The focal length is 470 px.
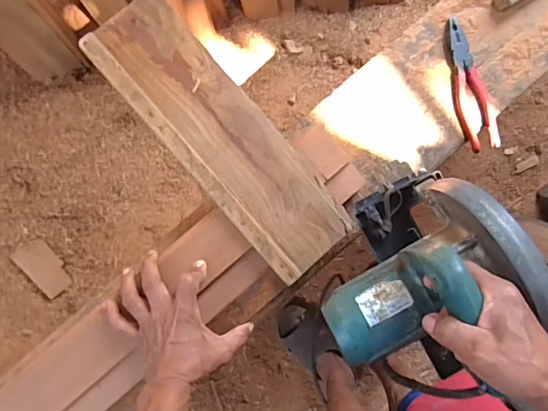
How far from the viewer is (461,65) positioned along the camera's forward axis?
2.057ft

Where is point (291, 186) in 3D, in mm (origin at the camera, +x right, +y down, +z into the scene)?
(24, -25, 593)

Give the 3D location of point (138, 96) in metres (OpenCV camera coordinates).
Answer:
(-0.165, -0.136, 0.598)

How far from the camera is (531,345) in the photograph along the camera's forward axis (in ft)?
1.157

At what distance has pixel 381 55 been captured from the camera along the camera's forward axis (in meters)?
0.645

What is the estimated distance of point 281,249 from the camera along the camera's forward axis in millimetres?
592

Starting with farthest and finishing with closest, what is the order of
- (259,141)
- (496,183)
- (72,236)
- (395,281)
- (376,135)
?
(496,183)
(72,236)
(376,135)
(259,141)
(395,281)

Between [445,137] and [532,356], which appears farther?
[445,137]

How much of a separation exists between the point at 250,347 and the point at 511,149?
87.8 centimetres

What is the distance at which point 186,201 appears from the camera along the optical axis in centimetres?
88.1

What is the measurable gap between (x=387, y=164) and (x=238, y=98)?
22.5 centimetres

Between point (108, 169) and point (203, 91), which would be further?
point (108, 169)

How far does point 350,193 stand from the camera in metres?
0.613

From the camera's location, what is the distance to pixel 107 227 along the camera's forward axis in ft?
2.885

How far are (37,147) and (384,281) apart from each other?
26.47 inches

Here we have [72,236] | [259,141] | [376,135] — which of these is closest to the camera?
[259,141]

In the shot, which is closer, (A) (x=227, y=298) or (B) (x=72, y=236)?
(A) (x=227, y=298)

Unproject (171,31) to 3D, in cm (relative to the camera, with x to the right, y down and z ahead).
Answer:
(-12.6, -21.9, 59.9)

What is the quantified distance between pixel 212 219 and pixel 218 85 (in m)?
0.170

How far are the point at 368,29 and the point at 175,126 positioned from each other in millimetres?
582

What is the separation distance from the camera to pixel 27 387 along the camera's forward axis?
611 millimetres

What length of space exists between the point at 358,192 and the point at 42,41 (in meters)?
0.588

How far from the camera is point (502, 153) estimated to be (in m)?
1.201
